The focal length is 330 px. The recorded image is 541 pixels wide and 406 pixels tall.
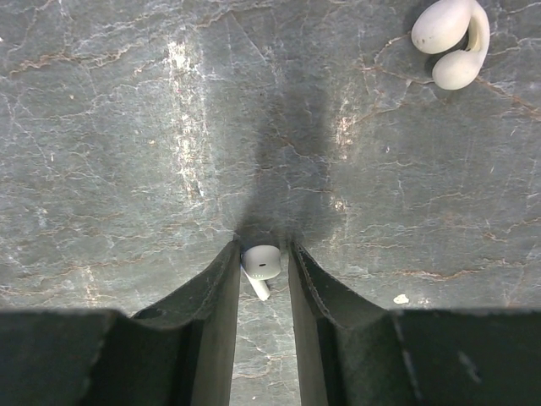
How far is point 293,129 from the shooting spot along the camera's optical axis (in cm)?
12.8

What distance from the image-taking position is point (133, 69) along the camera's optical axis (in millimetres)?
121

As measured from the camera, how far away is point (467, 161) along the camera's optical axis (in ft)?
0.426

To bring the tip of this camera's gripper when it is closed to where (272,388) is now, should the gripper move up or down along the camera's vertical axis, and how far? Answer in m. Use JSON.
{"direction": "down", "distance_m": 0.089}

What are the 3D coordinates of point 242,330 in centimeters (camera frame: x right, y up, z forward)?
(-1.4, -6.7, 17.5)

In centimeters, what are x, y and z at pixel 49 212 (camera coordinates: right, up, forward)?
(-10.0, -0.4, 15.0)

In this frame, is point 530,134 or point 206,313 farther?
point 530,134

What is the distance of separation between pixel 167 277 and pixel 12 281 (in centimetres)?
8.3

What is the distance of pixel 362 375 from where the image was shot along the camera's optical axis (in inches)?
1.84

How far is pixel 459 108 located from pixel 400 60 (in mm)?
29

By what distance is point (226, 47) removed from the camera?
0.116 metres

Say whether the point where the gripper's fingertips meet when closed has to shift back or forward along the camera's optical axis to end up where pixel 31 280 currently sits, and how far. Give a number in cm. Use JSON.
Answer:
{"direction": "forward", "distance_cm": 1.9}

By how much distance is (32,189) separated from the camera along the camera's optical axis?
0.474 ft

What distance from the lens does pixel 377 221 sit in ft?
0.470

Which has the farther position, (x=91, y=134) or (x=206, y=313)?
(x=91, y=134)

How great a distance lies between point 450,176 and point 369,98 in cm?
4.7

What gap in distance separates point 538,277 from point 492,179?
6.0 cm

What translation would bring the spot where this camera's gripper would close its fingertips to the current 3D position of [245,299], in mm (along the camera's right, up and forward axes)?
(-10, -28, 17)

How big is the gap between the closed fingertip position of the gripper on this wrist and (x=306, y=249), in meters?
0.019

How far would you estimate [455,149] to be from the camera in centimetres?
12.8

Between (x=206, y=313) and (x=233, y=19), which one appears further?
(x=233, y=19)

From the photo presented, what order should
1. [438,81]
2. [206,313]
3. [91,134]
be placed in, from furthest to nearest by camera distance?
[91,134], [438,81], [206,313]

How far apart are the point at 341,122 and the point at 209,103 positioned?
0.166ft

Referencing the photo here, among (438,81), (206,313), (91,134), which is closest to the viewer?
(206,313)

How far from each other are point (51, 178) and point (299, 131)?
4.26 inches

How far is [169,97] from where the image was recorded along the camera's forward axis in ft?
0.409

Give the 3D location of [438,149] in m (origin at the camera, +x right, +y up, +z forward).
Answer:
(0.066, 0.021, 0.128)
